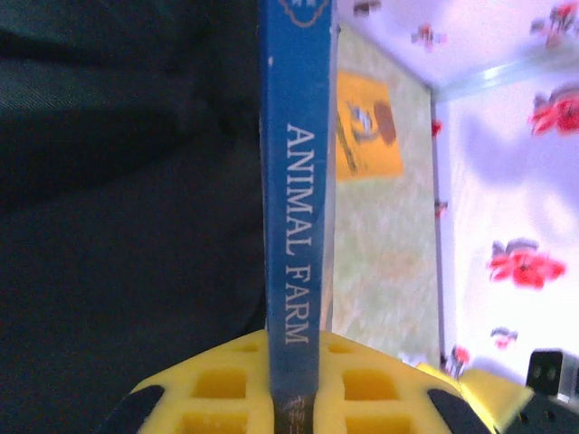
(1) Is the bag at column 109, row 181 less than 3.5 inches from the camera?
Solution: no
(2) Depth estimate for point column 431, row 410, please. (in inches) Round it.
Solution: around 2 inches
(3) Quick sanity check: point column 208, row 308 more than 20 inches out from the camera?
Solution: no
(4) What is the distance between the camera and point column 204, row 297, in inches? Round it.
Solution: around 10 inches
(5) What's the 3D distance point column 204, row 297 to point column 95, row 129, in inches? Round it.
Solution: around 5 inches
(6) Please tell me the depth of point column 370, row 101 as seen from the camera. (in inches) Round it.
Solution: around 20 inches
